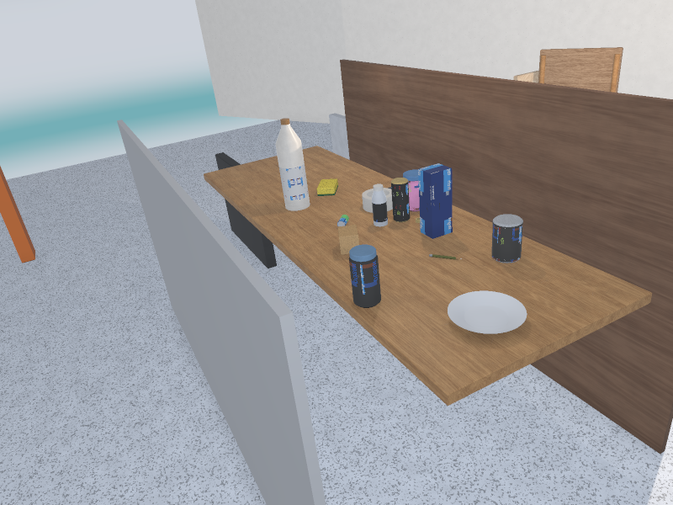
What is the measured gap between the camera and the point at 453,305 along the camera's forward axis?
46.62 inches

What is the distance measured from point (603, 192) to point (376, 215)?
63.7 cm

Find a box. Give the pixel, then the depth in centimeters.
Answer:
(436, 200), 148.1 centimeters

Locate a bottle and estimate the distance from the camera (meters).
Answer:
[379,206], 1.614 meters

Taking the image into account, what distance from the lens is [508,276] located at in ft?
4.27

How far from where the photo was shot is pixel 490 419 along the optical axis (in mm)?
1691

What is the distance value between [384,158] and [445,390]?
5.136 feet

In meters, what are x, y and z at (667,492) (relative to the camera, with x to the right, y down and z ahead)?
(0.885, 0.642, 1.399)

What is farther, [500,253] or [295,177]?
[295,177]

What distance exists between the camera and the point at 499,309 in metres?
1.17

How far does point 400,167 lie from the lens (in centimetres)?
228.7

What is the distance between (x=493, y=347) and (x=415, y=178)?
74.0 cm

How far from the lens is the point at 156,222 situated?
6.227 ft

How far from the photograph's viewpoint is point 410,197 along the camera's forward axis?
169.6 cm

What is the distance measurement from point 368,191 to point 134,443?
1.17 metres

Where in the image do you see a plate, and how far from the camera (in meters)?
(487, 312), 1.167 meters

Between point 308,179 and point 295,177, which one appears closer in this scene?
point 295,177

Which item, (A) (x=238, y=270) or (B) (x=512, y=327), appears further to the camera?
(B) (x=512, y=327)

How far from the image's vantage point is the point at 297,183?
1.80m

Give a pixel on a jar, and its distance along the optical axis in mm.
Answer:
(364, 276), 1197 mm

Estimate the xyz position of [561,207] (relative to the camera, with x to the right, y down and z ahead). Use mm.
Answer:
(670, -134, 1558)
